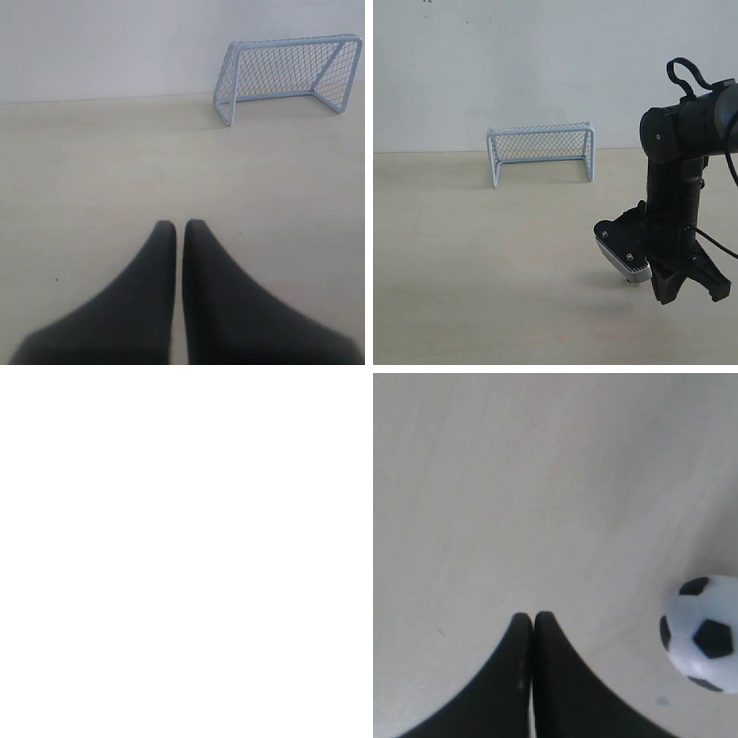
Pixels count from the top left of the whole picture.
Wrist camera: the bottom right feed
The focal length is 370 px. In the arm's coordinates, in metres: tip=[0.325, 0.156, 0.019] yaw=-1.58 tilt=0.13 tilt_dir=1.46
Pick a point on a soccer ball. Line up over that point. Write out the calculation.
Soccer ball: pixel (723, 634)
Going straight down, the gripper lands at: (542, 601)
Error right in the image ≈ 0.053 m
Error up in the image ≈ 0.012 m (measured parallel to the ground, though from here the point appears below the landing spot)
Image right, in the arm's axes = (cos(yaw), sin(yaw)) = (cos(-1.58), sin(-1.58)) = (-0.009, -1.000)
Image up, in the arm's axes = (-sin(yaw), cos(yaw)) = (1.000, -0.009)
Move = error right · image right + error up · image up = 0.053 · (-0.009, -1.000) + 0.012 · (1.000, -0.009) = (0.012, -0.053) m
Goal = tip + move = (0.325, 0.156) + (0.012, -0.053) = (0.337, 0.103) m
Distance to move = √(0.012² + (-0.053)²) = 0.054 m
Already lined up (within 0.02 m)? 0.054 ≥ 0.02, so no
